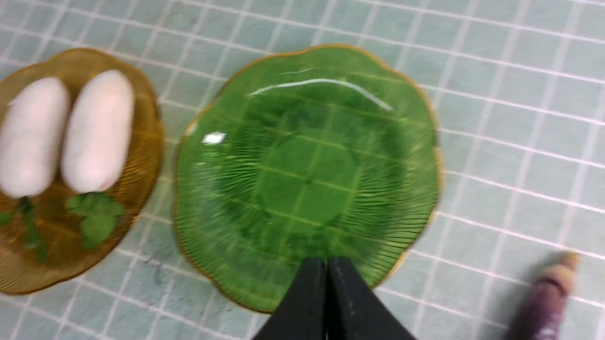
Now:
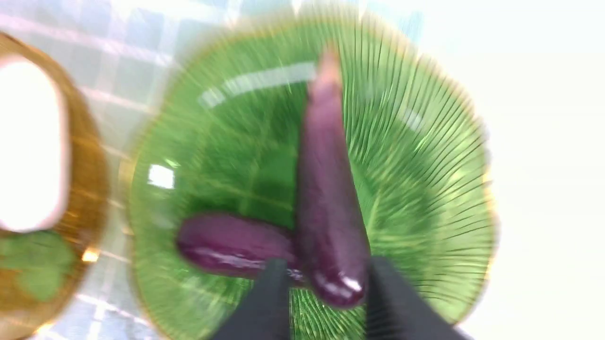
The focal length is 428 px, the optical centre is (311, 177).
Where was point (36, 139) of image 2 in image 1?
[117, 131]
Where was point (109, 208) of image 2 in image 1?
[157, 182]
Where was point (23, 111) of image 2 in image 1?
[112, 110]
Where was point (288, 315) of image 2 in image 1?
on the gripper
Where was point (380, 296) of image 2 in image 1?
on the gripper
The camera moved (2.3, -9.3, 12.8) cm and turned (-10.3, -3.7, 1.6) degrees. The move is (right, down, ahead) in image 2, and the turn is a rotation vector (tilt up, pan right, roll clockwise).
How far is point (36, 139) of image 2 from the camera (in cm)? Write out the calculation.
Same point in image 1: (117, 131)
Lens distortion: small
With the camera's turn undone = (117, 131) rotated by (10.3, 3.7, -1.6) degrees = (141, 58)
Parallax in x = 141 - 36 = 105 px
Pixels from centre = 141 - 311 = -170 px
Depth = (focal length * move right - pixels from centre * move ahead) / parallax = (428 * 2.3 - (-170) * 12.8) / 105 = (984.4 - (-2176)) / 105 = 3160.4 / 105 = 30.1 cm
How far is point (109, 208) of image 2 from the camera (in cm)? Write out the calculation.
Same point in image 1: (157, 182)
Lens distortion: small
With the camera's turn undone = (157, 182) rotated by (10.3, 3.7, -1.6) degrees = (185, 109)
Parallax in y = 109 - 208 = -99 px
Pixels from centre = 109 - 177 = -68 px
Depth = (focal length * move down - pixels from centre * move ahead) / parallax = (428 * (-9.3) - (-68) * 12.8) / (-99) = (-3980.4 - (-870.4)) / (-99) = -3110 / (-99) = 31.4 cm
